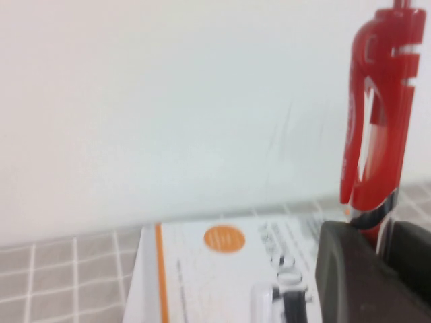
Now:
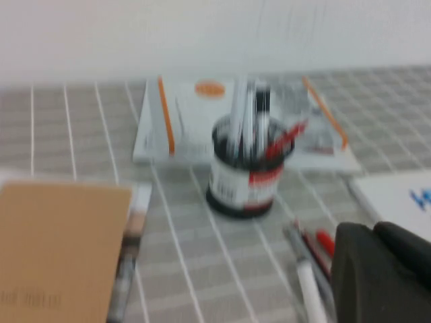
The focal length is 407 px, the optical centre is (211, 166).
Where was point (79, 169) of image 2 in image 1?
out of view
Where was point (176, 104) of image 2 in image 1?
[178, 270]
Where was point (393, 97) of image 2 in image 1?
out of view
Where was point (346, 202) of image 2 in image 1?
out of view
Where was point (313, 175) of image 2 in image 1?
out of view
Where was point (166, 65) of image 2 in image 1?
[166, 204]
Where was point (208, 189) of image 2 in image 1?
out of view
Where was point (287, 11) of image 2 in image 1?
[317, 130]
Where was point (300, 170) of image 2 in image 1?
out of view
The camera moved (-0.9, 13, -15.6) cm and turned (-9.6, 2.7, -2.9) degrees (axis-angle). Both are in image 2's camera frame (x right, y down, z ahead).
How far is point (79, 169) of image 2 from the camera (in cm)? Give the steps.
Same point in image 1: out of view, so can't triangulate
Estimated depth ≈ 50.8 cm
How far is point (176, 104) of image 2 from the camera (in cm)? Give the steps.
Same point in image 1: (178, 270)
Lens distortion: small
Without the rotation = (178, 270) rotated by (9.6, -2.7, 2.9) degrees = (156, 198)
Disparity in y = 198 - 104 = 94 px
Pixels from centre = 198 - 166 = 32 px
Depth = (focal length * move down - pixels from centre * move ahead) / disparity = (407 * 13 - 32 * (-15.6)) / 94 = (5291 - (-499.2)) / 94 = 5790.2 / 94 = 61.6 cm
